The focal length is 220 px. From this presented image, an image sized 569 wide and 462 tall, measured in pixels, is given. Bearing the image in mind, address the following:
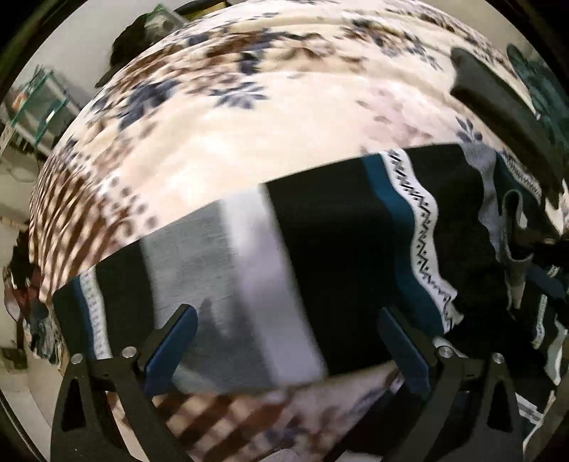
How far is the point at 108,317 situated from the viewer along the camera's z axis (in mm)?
119

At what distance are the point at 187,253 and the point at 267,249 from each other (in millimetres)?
53

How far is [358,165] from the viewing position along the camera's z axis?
14.4 cm

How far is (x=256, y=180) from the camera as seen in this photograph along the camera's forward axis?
159 millimetres

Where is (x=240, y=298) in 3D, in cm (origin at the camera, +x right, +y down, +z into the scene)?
(-2.6, 3.3, 12.2)

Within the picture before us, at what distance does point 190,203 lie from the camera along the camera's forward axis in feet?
0.510

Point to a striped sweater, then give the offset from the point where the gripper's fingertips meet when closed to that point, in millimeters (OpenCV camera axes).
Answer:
(338,249), offset (31, -30, -3)

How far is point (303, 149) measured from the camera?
0.165 metres

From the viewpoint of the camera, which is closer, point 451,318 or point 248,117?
point 451,318

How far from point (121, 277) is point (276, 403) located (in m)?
0.146

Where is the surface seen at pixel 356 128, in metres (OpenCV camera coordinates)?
(0.065, -0.103, 0.172)

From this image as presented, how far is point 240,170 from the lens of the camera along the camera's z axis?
16.2 centimetres

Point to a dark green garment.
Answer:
(544, 82)

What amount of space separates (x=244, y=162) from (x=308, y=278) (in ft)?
0.336

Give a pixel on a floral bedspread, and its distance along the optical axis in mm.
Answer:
[249,117], 175 mm

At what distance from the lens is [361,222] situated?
12.7cm

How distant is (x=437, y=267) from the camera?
13.2cm

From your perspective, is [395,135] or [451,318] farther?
[395,135]

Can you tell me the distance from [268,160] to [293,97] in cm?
8.3
